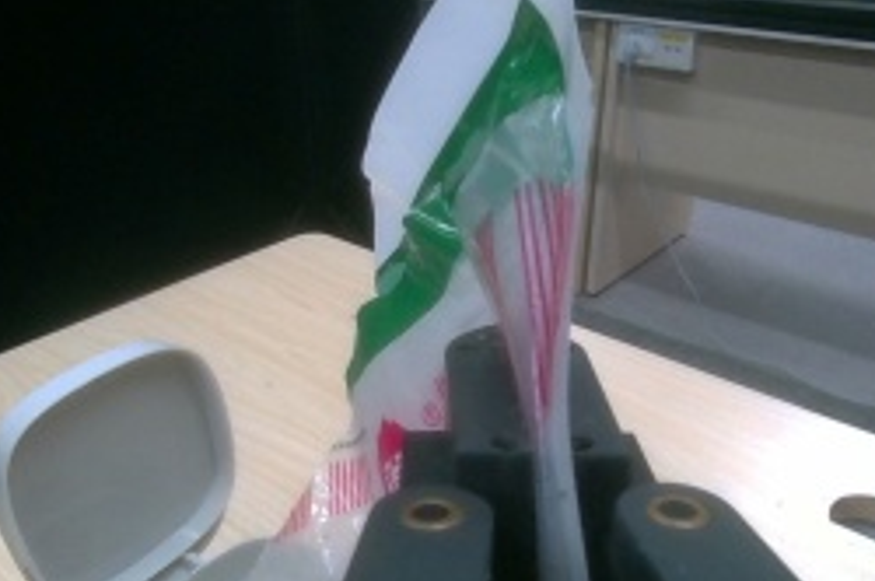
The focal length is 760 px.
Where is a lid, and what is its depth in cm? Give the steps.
Location: (110, 449)
Endpoints: (10, 550), (216, 387)
Span in pixels = sqrt((216 - 10)^2 + (550 - 387)^2) = 263 px
Real span ≈ 7.6 cm
Depth = focal length * real span / span in pixels = 760 * 7.6 / 263 = 22.0 cm
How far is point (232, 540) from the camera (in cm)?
40.4
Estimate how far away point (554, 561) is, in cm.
7.7
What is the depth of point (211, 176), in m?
1.080
